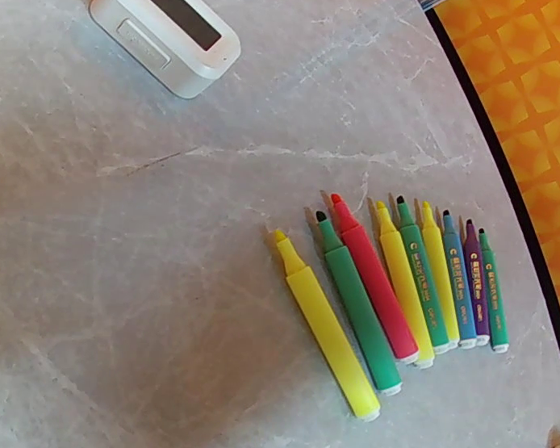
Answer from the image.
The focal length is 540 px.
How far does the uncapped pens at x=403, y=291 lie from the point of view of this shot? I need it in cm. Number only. 36.6
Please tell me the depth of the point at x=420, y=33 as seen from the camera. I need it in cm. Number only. 62.1
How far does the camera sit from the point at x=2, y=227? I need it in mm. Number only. 206
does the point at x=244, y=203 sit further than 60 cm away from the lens no
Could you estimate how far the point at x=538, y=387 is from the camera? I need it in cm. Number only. 51.7
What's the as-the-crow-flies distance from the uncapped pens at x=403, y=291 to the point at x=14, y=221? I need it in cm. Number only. 25.6
